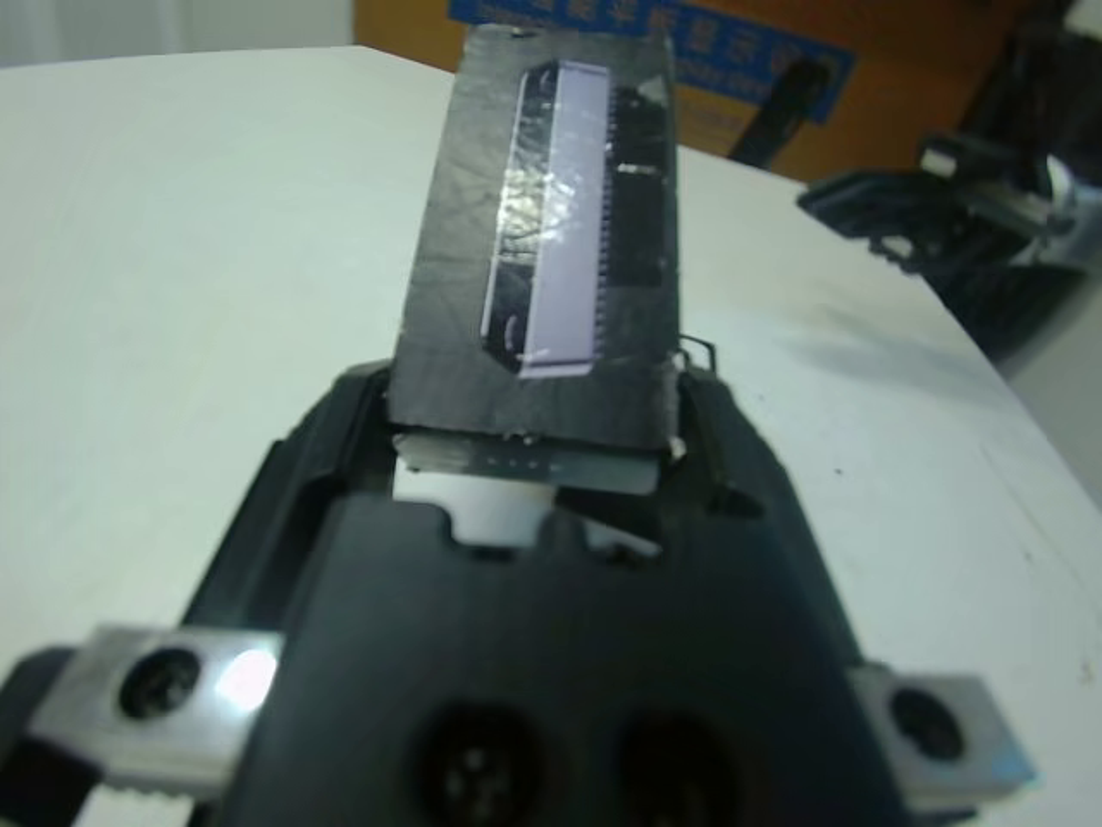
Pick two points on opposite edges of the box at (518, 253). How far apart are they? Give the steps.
Real size ~ 5.3 cm
Edge pixels: (419, 246), (675, 266)
Apparent size = sqrt((675 - 419)**2 + (266 - 246)**2) = 257 px
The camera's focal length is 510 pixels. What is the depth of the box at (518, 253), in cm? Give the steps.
Depth = focal length * real size / apparent size = 510 * 5.3 / 257 = 10.5 cm
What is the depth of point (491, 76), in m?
0.12
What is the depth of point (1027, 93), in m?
0.24
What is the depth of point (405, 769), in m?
0.04
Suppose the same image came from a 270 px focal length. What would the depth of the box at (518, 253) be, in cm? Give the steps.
Depth = focal length * real size / apparent size = 270 * 5.3 / 257 = 5.6 cm
